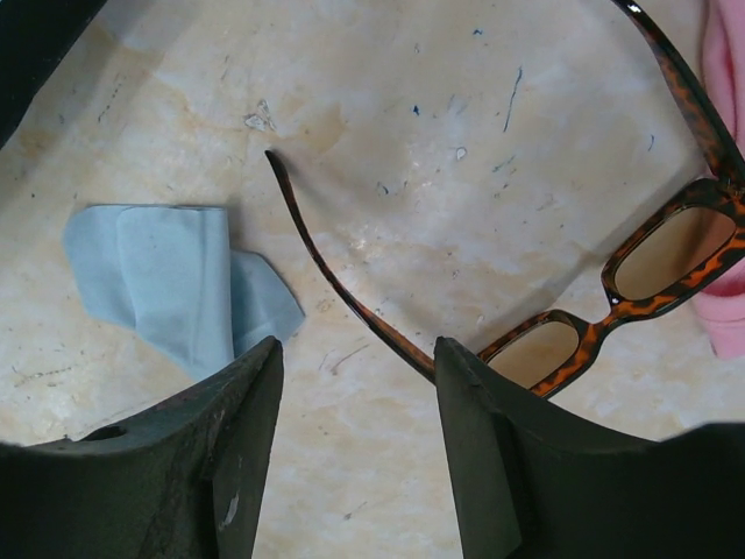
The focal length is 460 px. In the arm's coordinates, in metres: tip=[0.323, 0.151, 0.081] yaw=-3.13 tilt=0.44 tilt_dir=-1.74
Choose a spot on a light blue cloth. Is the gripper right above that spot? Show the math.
Light blue cloth: at (158, 273)
Where the gripper would land: (350, 263)
Offset right in the image ≈ -0.085 m
Offset up in the image ≈ -0.001 m
Image right, in the arm's axes = (cos(yaw), sin(yaw)) = (cos(-3.13), sin(-3.13)) = (-1.000, -0.012)
Image up, in the arm's axes = (-sin(yaw), cos(yaw)) = (0.012, -1.000)
Move = offset right * image right + offset up * image up = -0.085 * (-1.000, -0.012) + (-0.001) * (0.012, -1.000) = (0.085, 0.002) m
New position = tip + move = (0.323, 0.151) + (0.085, 0.002) = (0.408, 0.153) m
Length of the move = sqrt(0.085^2 + 0.002^2) = 0.085 m
Lined up (within 0.02 m)? 0.085 >= 0.02, so no
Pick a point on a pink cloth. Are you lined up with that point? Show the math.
Pink cloth: at (719, 303)
Where the gripper would land: (350, 263)
Offset right in the image ≈ 0.170 m
Offset up in the image ≈ -0.014 m
Image right, in the arm's axes = (cos(yaw), sin(yaw)) = (cos(-3.13), sin(-3.13)) = (-1.000, -0.012)
Image up, in the arm's axes = (-sin(yaw), cos(yaw)) = (0.012, -1.000)
Move = offset right * image right + offset up * image up = 0.170 * (-1.000, -0.012) + (-0.014) * (0.012, -1.000) = (-0.170, 0.012) m
New position = tip + move = (0.323, 0.151) + (-0.170, 0.012) = (0.153, 0.163) m
Length of the move = sqrt((-0.170)^2 + 0.012^2) = 0.170 m
Lined up (within 0.02 m)? 0.170 >= 0.02, so no
